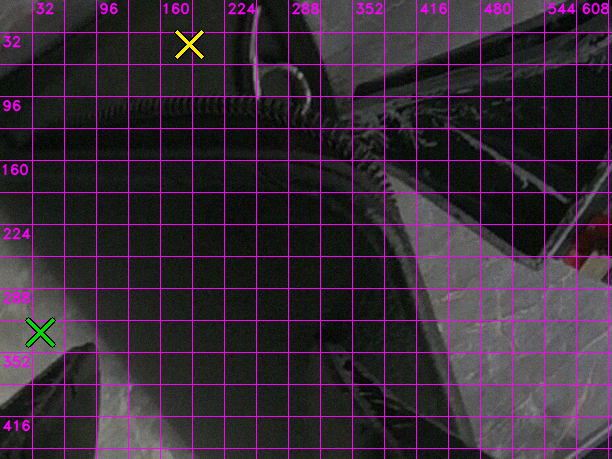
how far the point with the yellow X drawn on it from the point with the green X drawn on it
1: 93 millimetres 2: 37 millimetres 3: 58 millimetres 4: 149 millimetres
1

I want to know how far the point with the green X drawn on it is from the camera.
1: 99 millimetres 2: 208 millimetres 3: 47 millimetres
2

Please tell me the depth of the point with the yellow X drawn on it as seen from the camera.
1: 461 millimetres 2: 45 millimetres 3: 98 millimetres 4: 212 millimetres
4

